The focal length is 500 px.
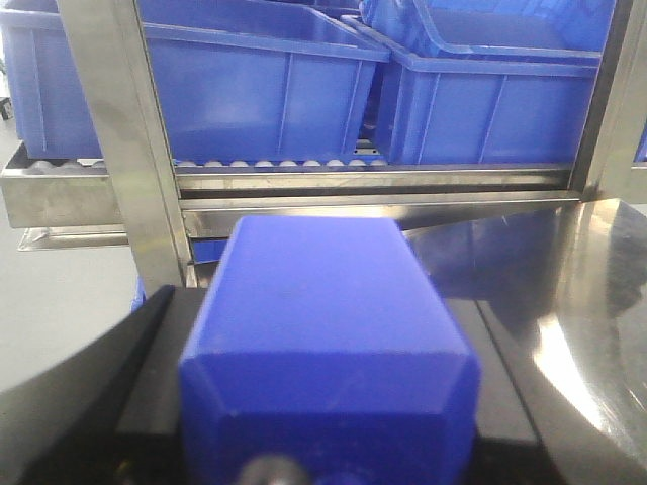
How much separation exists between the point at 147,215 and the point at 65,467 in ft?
1.761

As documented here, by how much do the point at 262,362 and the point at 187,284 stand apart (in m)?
0.577

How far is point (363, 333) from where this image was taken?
0.243 feet

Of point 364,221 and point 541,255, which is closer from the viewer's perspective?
point 364,221

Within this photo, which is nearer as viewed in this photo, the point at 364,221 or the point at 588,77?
the point at 364,221

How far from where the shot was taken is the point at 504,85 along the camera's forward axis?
688mm

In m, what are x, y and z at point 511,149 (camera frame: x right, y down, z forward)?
(0.297, -0.105, 0.745)

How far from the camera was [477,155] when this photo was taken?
2.417 ft

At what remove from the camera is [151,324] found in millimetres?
93

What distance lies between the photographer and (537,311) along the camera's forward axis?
519 mm

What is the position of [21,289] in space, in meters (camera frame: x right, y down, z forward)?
(-1.031, 0.249, 1.800)

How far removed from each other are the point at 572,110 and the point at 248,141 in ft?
1.550

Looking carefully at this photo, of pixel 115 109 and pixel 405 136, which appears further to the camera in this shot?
pixel 405 136

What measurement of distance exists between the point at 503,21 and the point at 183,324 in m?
1.027

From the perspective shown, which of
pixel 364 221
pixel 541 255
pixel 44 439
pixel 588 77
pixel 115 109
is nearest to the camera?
pixel 44 439

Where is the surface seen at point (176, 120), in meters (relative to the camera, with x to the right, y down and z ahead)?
(-0.173, -0.127, 0.643)

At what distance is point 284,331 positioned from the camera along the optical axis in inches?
2.91

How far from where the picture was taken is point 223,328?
0.074 m

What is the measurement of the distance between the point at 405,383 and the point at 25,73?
24.41 inches

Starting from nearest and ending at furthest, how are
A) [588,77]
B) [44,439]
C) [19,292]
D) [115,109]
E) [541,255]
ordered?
[44,439] < [115,109] < [541,255] < [588,77] < [19,292]

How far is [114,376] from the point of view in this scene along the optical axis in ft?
0.253

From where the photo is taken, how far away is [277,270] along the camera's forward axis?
91mm

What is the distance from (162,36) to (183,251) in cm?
25.0
